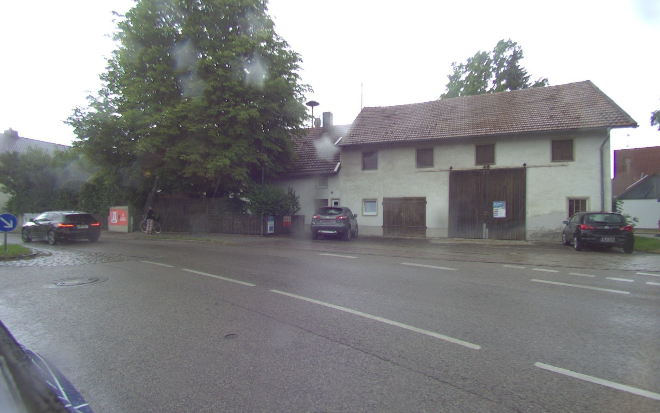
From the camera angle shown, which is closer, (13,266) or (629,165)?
(13,266)

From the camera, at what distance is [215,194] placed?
2107 centimetres

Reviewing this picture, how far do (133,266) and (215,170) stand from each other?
757 cm

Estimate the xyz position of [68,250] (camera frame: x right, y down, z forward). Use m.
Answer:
(-9.78, 1.66, 13.07)

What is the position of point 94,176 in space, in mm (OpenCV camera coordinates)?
(-14921, -1831, 22219)

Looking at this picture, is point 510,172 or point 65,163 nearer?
point 510,172

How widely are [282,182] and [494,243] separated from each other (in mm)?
12942

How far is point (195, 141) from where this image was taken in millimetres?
16267

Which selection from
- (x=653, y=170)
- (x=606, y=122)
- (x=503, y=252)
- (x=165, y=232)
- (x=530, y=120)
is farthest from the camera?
(x=653, y=170)

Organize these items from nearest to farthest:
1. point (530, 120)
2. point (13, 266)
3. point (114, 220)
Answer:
point (13, 266) → point (530, 120) → point (114, 220)

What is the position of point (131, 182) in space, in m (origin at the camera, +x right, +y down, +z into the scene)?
(-10.39, -1.19, 18.43)

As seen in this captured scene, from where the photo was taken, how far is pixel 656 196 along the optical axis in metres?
31.3

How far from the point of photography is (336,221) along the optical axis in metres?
15.3

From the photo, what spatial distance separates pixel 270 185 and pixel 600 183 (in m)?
16.4

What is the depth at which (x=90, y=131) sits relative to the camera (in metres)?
16.5

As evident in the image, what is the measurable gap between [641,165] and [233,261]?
48372 mm

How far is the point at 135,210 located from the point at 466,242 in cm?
1905

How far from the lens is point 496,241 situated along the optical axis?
1633 cm

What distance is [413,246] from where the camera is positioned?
13480 mm

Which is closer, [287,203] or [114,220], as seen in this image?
[287,203]

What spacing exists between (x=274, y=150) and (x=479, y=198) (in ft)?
36.0

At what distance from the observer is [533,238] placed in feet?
55.4

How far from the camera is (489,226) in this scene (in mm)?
17591
